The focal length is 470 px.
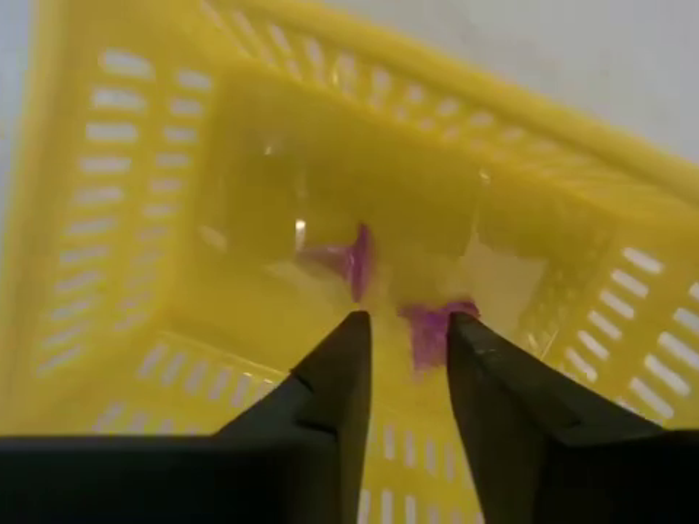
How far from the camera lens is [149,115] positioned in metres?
0.110

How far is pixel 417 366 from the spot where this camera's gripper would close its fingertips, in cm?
5.0

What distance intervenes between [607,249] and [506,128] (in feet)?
0.219

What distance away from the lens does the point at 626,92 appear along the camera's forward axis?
131 mm

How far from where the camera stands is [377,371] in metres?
0.157

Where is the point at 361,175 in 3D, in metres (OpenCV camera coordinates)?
(0.004, -0.025, 0.138)

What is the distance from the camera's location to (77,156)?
0.313 feet

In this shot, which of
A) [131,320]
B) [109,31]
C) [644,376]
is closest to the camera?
[109,31]

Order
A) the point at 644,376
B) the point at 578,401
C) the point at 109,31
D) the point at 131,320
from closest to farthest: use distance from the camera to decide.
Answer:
1. the point at 578,401
2. the point at 109,31
3. the point at 644,376
4. the point at 131,320

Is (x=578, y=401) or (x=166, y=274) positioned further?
(x=166, y=274)

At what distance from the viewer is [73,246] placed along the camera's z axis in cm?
10.5

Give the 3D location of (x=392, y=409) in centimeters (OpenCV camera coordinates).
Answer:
(1.5, 5.0, 16.0)

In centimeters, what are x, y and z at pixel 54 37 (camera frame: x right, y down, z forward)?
(-4.9, -3.8, 8.1)

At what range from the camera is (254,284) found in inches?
5.92

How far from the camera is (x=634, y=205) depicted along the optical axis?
4.57 inches

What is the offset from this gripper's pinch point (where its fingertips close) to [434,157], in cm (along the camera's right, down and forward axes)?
(0.8, -4.8, 2.5)

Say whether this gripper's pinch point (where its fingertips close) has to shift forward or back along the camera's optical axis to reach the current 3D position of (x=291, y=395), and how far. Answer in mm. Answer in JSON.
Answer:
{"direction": "back", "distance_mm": 40}

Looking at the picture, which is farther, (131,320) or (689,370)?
(131,320)

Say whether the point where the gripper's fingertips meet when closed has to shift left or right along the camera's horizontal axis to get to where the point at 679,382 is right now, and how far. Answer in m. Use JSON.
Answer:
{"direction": "right", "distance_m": 0.063}

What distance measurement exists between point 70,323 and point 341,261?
0.072m

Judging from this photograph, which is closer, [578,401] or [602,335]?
[578,401]

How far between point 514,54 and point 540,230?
0.168 ft

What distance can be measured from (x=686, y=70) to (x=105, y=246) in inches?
6.41

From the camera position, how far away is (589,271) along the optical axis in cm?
14.2

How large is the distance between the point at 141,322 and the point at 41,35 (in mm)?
85

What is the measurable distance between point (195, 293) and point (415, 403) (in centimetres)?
8.1

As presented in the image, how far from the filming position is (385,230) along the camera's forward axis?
143 mm
